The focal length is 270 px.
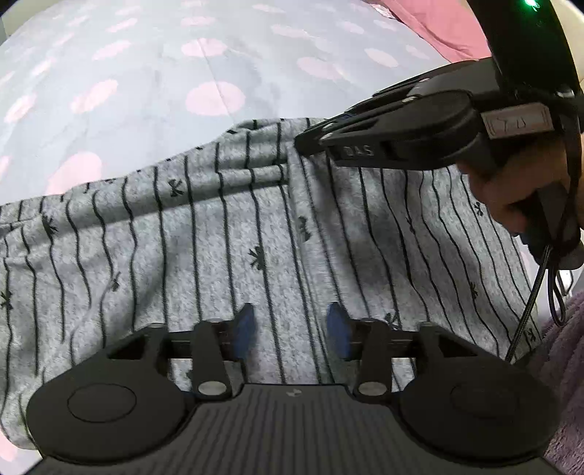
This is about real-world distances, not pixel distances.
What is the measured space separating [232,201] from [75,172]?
197 millimetres

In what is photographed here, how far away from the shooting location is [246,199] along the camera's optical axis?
0.733ft

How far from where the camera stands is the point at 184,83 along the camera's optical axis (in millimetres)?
307

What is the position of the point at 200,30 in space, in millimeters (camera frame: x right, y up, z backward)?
(-172, 406, -381)

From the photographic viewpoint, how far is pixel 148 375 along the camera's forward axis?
6.0 cm

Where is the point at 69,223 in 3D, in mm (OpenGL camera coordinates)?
(-190, 19, -177)

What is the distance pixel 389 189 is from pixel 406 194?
2.0cm

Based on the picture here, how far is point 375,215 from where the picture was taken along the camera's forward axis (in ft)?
0.725

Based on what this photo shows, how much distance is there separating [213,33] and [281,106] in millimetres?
263

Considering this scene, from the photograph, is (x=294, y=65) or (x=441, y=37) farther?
(x=441, y=37)

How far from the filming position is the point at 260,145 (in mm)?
231

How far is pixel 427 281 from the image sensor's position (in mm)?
214

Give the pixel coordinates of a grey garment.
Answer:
(226,234)

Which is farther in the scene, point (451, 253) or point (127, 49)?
point (127, 49)

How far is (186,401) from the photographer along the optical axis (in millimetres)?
55

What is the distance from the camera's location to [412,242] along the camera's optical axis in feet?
0.730

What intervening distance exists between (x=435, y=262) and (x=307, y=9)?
2.208 feet

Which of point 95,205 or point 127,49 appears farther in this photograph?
point 127,49
